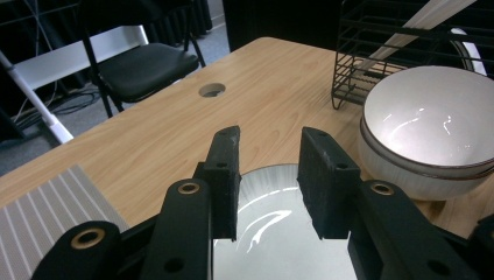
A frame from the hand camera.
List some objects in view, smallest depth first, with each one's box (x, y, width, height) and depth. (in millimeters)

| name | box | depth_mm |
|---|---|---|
| white bowl | [358, 126, 135, 75] | 211 |
| white plate | [214, 164, 143, 116] | 233 |
| white bowl | [364, 66, 130, 111] | 239 |
| gray striped placemat | [0, 166, 128, 114] | 282 |
| black folding chair | [78, 0, 127, 118] | 989 |

